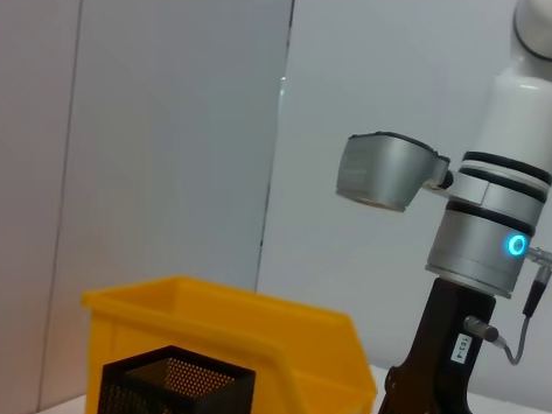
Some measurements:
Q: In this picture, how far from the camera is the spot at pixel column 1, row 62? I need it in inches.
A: Approx. 21.1 in.
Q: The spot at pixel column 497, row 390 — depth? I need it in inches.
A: Approx. 34.7 in.
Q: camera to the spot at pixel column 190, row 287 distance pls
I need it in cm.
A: Approx. 68.2 cm.
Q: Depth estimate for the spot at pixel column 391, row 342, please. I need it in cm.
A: Approx. 93.2 cm.
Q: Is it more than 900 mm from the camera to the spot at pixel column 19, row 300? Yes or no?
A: No.
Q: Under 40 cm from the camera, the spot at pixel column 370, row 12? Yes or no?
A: No.
